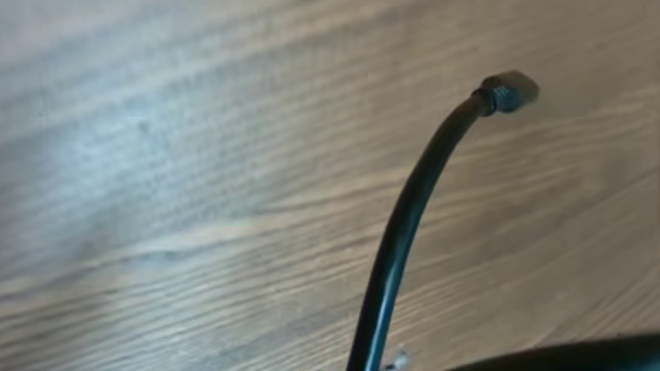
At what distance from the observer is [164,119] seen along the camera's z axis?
308 millimetres

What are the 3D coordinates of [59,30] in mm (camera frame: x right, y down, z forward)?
(-133, -77, 288)

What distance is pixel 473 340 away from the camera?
39.8 centimetres

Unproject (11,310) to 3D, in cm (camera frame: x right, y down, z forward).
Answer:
(-15.1, 6.0, 27.3)

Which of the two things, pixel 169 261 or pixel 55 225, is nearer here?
pixel 55 225

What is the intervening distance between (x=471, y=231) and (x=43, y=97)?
280 mm

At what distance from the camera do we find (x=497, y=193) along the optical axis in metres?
0.412

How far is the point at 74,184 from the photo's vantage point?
0.288m

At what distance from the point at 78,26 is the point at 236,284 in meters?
0.157

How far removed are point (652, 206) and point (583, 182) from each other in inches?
3.87

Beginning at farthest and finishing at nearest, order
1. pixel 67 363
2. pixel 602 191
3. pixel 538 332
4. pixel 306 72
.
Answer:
1. pixel 602 191
2. pixel 538 332
3. pixel 306 72
4. pixel 67 363

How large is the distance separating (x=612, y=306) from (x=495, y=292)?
13.9 cm

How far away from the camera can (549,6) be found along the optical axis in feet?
1.451

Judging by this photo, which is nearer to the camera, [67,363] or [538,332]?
[67,363]

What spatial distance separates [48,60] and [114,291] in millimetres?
119

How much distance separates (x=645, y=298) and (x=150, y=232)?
43.5cm

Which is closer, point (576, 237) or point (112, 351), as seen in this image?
point (112, 351)

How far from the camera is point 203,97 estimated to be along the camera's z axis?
1.042 ft

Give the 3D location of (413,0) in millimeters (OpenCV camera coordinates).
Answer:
(58, -126, 384)

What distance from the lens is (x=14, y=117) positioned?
0.911 ft

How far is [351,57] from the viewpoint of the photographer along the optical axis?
1.183ft

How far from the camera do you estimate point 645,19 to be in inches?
19.64

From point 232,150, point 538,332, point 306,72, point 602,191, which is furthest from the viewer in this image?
point 602,191
